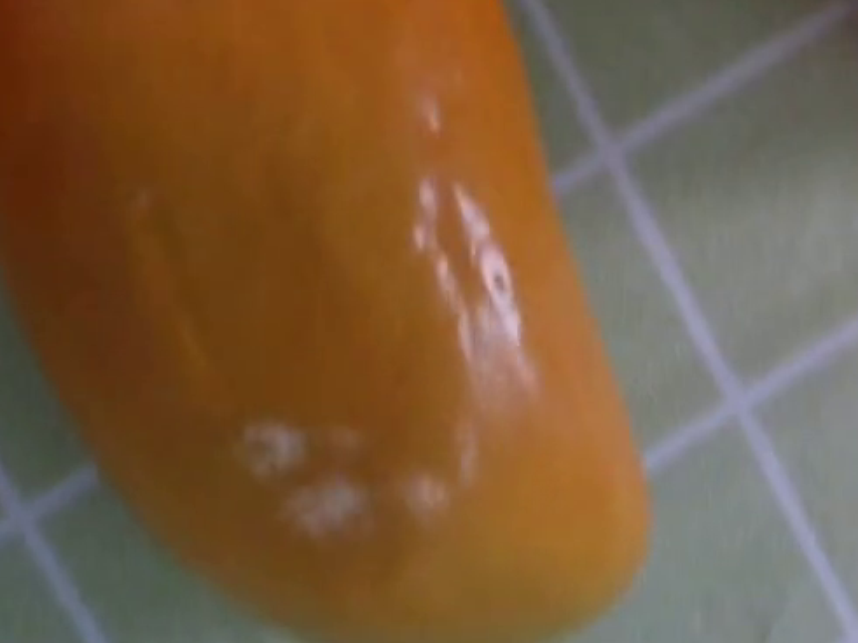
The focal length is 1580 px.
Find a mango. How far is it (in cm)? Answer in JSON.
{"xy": [256, 254], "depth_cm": 16.5}
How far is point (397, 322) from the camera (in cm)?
16.7
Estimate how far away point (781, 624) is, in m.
0.239
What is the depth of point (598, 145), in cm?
22.9
